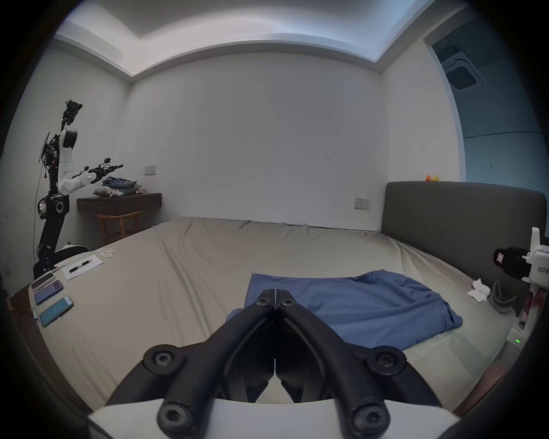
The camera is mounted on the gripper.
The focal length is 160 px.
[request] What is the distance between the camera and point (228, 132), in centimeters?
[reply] About 129.6 cm.
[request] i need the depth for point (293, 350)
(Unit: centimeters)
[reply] About 6.8 cm.
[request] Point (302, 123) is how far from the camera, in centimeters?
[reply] About 127.4 cm.
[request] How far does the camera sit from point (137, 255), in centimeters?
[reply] About 56.6 cm.
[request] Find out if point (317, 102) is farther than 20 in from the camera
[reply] Yes.
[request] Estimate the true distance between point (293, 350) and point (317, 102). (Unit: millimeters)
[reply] About 1689 mm.
